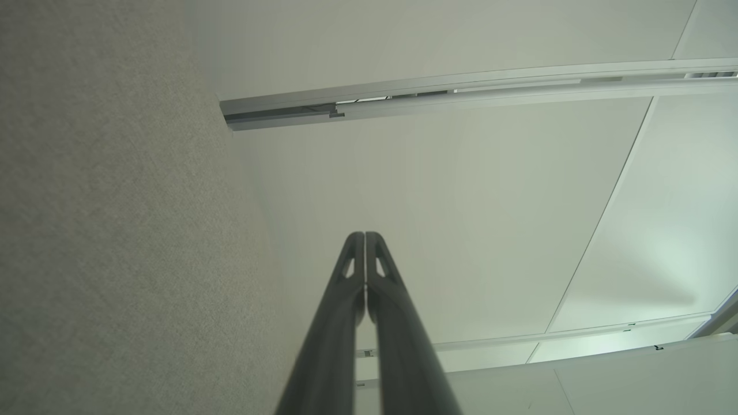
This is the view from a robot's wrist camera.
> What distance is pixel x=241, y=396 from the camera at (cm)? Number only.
29.2
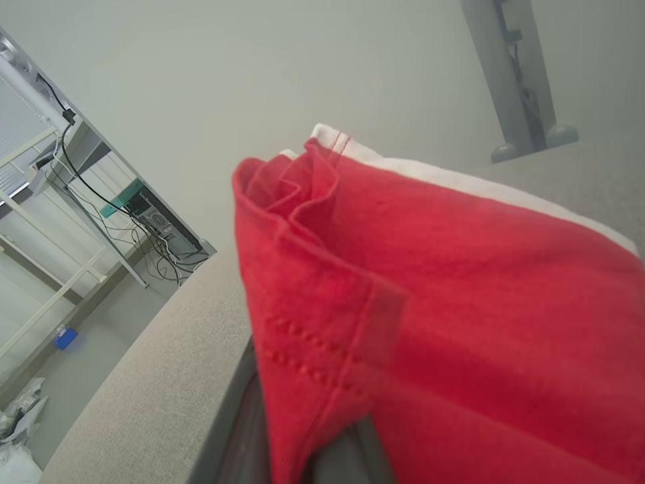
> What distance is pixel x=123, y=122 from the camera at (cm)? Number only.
87.6
